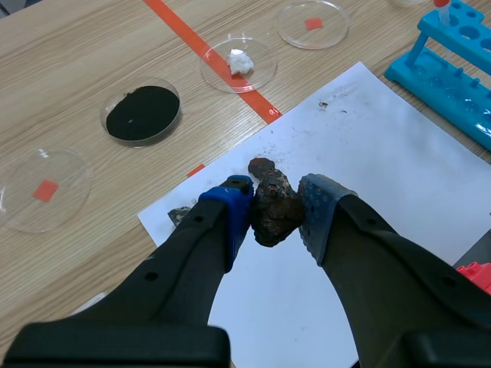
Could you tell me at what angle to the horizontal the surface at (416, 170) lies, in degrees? 1 degree
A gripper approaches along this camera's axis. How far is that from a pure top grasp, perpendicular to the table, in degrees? 26 degrees
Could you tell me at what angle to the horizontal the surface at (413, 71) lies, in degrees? 5 degrees
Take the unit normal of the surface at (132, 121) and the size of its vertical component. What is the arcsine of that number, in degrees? 88 degrees
